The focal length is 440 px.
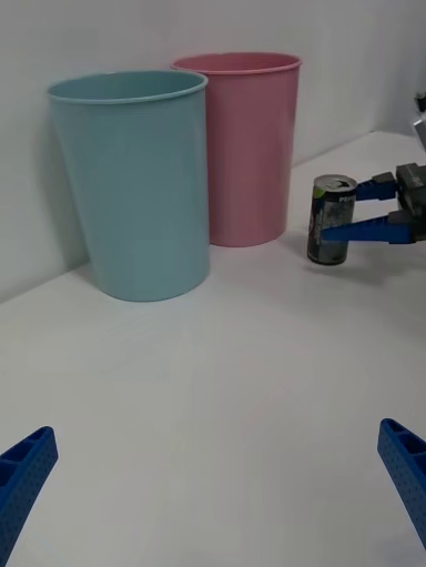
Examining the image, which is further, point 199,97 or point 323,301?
point 323,301

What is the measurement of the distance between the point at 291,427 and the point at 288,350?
0.094 metres

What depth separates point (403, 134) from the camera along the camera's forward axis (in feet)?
3.558

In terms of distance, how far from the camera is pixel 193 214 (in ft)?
1.524

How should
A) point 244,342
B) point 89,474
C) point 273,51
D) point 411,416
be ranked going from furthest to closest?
point 273,51
point 244,342
point 411,416
point 89,474

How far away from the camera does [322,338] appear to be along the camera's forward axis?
43.9 centimetres

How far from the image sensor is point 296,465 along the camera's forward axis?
0.318 metres

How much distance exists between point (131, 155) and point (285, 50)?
0.455m

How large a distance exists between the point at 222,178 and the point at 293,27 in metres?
0.347

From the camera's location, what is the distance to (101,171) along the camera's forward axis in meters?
0.400

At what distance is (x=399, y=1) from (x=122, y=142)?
2.847ft

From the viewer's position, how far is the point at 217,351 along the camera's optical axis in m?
0.422

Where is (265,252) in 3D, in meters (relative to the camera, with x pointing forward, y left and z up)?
(0.594, -0.072, 0.041)

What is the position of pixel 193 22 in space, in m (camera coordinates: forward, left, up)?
(0.557, 0.024, 0.321)

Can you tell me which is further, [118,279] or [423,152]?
[423,152]

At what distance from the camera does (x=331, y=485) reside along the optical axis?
1.004 feet

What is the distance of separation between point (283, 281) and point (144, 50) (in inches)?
12.23

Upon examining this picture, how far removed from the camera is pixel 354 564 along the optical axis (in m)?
0.265

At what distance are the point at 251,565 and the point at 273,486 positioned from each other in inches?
2.22

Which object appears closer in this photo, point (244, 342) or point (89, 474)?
point (89, 474)

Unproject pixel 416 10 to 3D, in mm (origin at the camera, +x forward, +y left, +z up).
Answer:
(1007, -458, 613)

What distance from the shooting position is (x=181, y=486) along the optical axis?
0.989 ft

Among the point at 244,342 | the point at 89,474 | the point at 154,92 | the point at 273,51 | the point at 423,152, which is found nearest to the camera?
the point at 89,474
